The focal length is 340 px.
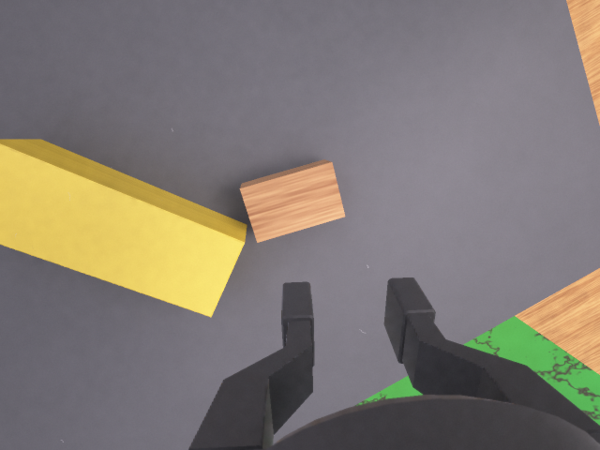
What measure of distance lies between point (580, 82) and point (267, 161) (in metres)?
0.247

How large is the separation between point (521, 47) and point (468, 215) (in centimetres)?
12.8

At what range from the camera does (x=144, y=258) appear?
8.07 inches

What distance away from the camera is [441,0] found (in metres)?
0.232

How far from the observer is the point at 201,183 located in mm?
244

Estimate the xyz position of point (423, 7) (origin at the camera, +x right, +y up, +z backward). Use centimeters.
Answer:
(8.5, 15.0, -23.2)

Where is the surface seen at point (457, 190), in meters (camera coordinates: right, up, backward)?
(0.125, 0.027, -0.269)

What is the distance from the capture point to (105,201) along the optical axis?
0.194 m

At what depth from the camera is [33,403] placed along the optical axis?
0.270m

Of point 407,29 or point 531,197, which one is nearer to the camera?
point 407,29

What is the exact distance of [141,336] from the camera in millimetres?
267

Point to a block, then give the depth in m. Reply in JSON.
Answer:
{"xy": [292, 200], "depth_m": 0.226}

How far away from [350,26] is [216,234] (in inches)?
6.56

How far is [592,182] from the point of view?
0.922 ft

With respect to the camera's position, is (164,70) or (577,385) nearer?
(164,70)

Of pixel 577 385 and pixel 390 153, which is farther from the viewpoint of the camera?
pixel 577 385

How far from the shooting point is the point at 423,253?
0.279 m

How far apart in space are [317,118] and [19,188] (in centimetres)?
18.6
